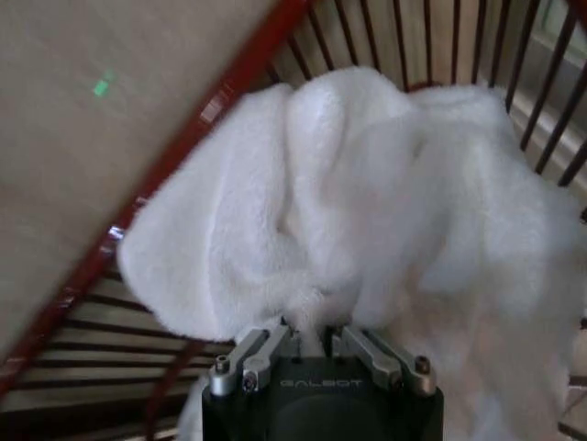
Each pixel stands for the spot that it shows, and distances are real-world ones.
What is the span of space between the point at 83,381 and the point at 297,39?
0.836 ft

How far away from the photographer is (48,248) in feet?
0.733

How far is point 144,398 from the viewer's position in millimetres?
290

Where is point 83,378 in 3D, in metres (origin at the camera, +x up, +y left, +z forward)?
(-0.092, 0.171, 0.233)

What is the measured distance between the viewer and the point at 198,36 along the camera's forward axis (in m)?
0.198

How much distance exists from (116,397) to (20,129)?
0.184 meters

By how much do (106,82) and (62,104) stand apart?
0.089 ft

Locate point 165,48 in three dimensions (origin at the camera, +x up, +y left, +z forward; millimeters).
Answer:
(86, 87, 193)

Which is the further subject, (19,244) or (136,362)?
(136,362)

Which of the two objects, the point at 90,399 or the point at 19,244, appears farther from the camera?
the point at 90,399

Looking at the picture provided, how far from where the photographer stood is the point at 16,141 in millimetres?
181

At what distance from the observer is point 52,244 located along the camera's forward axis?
22.4cm

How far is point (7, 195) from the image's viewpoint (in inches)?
7.65

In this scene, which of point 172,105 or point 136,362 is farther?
point 136,362

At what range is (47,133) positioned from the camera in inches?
7.32

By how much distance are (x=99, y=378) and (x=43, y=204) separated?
11.4cm

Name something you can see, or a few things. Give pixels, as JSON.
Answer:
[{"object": "white towel", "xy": [367, 211]}]

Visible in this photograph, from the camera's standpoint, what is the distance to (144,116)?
208 mm
